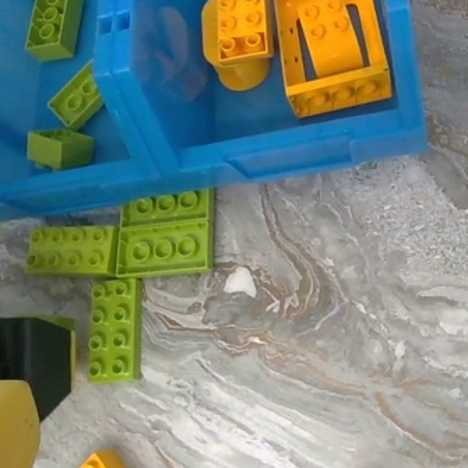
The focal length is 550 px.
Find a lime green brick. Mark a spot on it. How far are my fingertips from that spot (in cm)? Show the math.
Where the fingertips would meet: pixel (297, 401), depth ~ 9.3 cm
Lime green brick: pixel (63, 250), depth ~ 36.2 cm
Forward = object depth - fingertip depth = 36.2 - 9.3 = 26.9 cm
Right of the fingertips ~ -15.3 cm
Down from the fingertips ~ 0.2 cm
Straight-line distance = sqrt(forward**2 + right**2 + down**2) = sqrt(26.9**2 + (-15.3)**2 + 0.2**2) = 30.9 cm
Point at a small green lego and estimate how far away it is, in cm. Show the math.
Position in the image: (52, 39)
Opposite edges: (31, 14), (79, 24)
Size in pixels = sqrt((79 - 31)**2 + (24 - 14)**2) = 49 px
Physical size ~ 4.0 cm
Depth = focal length * physical size / size in pixels = 550 * 4.0 / 49 = 44.9 cm
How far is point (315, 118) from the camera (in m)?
0.367
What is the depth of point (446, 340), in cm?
30.1
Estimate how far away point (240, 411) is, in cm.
31.7
